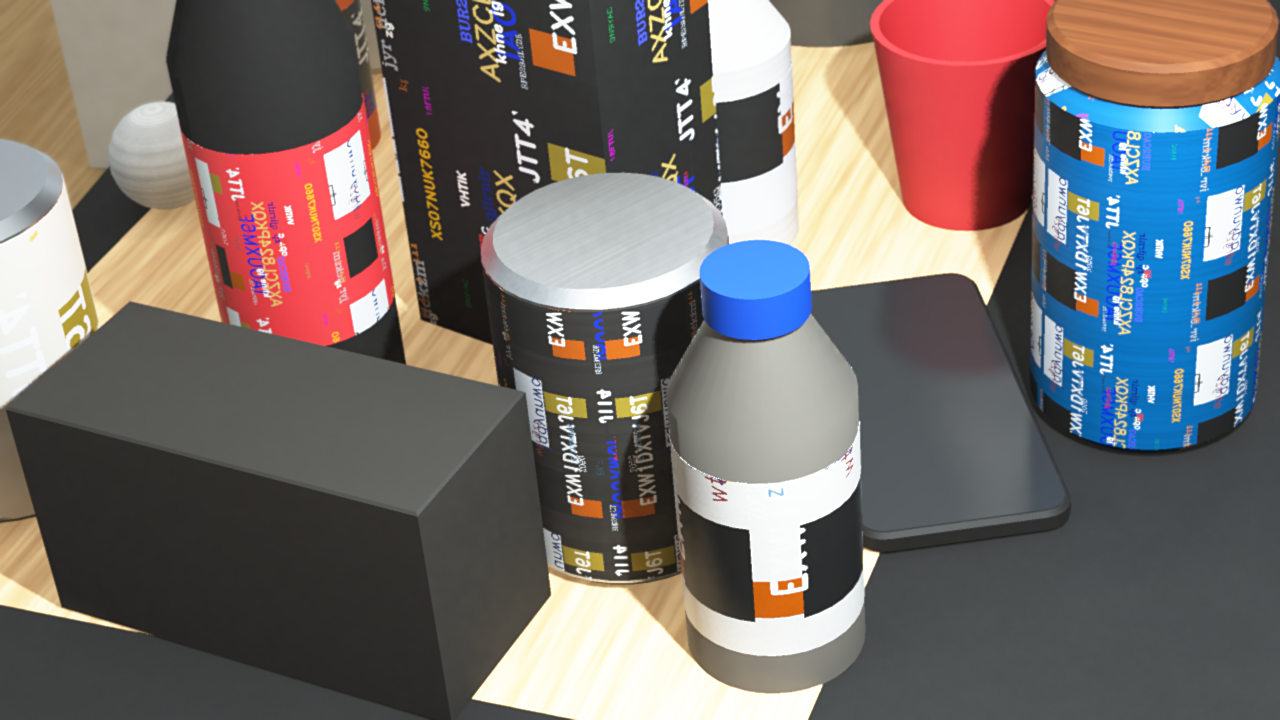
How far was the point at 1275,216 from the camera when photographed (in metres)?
0.887

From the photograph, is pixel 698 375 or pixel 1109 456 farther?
pixel 1109 456

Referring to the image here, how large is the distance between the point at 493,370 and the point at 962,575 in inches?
7.80

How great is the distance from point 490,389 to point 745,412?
9.0 cm

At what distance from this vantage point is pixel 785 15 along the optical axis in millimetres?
1022

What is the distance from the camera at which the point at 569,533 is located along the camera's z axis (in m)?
0.729

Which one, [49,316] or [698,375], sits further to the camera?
[49,316]

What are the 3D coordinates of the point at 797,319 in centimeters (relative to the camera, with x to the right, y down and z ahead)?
(4.2, -1.1, 63.9)

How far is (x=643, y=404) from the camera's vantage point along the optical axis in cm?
69.7

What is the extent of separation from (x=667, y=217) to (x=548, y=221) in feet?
0.117

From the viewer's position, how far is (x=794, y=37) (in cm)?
102.7

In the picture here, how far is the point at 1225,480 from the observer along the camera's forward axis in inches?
29.94

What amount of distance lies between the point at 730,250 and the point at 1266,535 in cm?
20.8

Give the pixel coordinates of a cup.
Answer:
[961, 105]

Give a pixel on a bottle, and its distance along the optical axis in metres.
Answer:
(767, 479), 0.650 metres

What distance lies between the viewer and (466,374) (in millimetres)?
842

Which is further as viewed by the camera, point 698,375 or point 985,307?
point 985,307

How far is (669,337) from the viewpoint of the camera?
2.258 ft

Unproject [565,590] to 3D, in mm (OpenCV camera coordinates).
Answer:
(-23, 72, 741)
